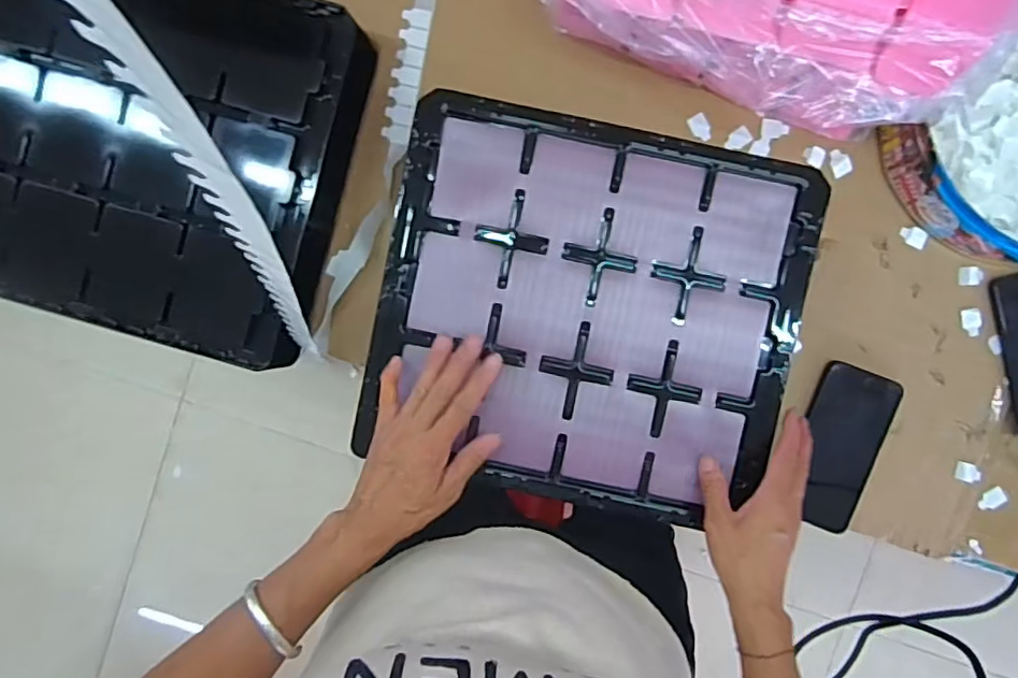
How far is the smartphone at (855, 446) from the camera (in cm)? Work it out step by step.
Edges: (868, 371), (806, 522)
True span across the line of sight ≈ 16.8 cm
Apparent span = √((868 - 806)² + (522 - 371)²) = 163 px
Focal length ≈ 620 px
Depth = focal length × true span / apparent span = 620 × 16.8 / 163 = 63.9 cm
